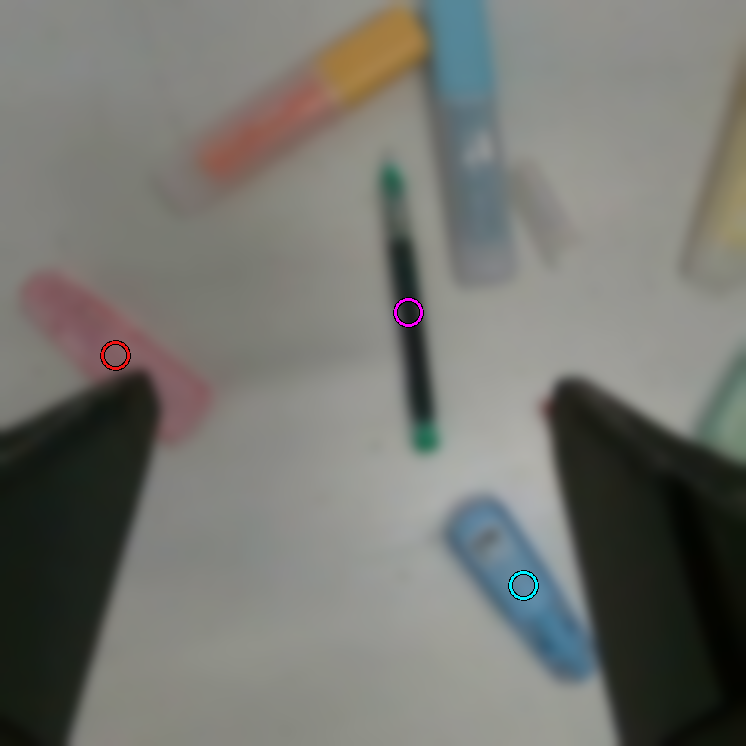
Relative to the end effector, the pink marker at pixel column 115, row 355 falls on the left.
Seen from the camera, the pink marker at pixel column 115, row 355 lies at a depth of 27.8 centimeters.
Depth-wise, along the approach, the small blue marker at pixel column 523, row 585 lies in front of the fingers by 1.6 centimeters.
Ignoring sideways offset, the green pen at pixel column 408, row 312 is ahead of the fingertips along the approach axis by 10.1 centimeters.
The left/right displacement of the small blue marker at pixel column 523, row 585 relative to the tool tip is 6.4 centimeters right.
